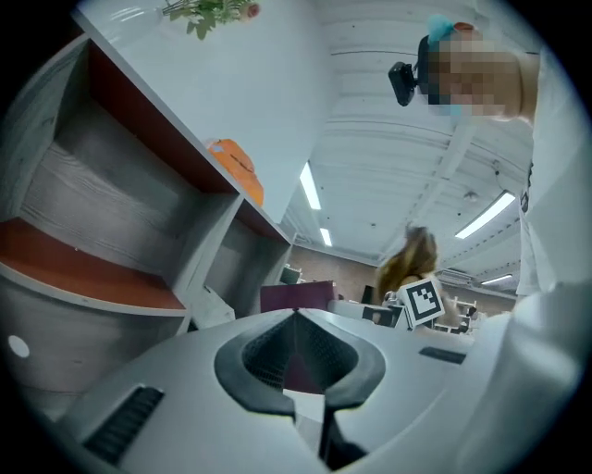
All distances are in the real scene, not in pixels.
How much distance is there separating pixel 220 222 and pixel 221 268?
0.220 metres

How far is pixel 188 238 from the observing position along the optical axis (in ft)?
0.738

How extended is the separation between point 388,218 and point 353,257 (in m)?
2.616

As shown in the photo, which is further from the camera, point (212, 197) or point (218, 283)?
point (218, 283)

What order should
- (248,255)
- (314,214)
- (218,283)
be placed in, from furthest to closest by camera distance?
(314,214), (248,255), (218,283)

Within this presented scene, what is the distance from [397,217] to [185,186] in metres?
3.350

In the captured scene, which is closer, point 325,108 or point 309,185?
point 325,108

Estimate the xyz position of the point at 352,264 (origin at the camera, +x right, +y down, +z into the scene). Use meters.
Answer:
(2.146, 1.028, 5.095)

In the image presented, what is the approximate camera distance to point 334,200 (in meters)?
2.924

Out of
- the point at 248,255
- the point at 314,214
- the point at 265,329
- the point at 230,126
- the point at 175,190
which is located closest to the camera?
the point at 265,329

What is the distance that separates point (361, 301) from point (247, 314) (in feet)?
16.811

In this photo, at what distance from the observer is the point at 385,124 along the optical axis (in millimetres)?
1172

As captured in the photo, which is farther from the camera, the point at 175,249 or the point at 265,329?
the point at 175,249

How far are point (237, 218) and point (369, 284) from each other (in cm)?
544.8

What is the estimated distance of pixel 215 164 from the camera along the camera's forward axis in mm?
166

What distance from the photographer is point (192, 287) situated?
0.588 ft

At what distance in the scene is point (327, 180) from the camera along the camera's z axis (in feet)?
8.070

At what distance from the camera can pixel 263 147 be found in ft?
1.350

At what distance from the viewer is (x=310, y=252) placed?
18.734ft

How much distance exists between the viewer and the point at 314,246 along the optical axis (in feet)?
18.066

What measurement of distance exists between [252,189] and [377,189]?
2518 millimetres

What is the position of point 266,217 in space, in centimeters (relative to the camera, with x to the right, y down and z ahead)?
(-6.7, -4.6, 30.3)

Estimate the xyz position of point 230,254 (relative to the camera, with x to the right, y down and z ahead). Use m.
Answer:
(-0.198, 0.050, 0.393)
